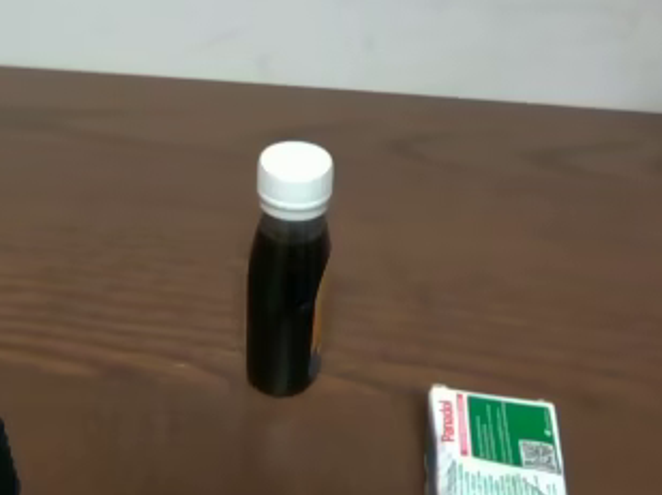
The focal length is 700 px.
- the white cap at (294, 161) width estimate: 28mm
